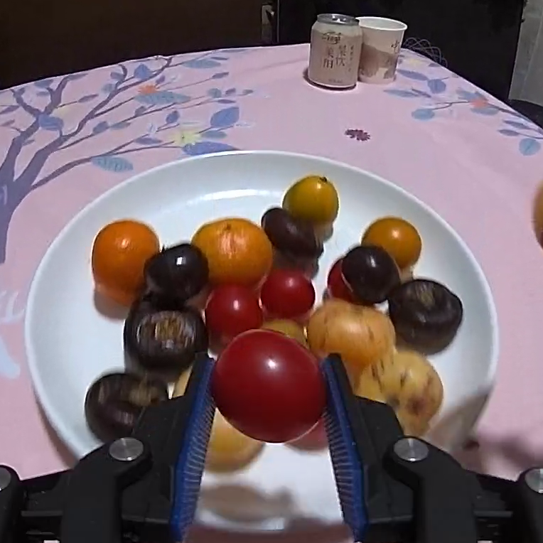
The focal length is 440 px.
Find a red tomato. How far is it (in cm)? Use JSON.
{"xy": [270, 386], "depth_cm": 10.3}
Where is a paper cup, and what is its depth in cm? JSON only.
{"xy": [380, 48], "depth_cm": 51.1}
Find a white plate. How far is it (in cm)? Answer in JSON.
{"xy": [73, 271], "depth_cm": 24.3}
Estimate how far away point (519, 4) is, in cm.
128.1
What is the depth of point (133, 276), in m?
0.226
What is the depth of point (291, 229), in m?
0.251
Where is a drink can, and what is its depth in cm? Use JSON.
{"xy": [334, 50], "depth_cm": 49.0}
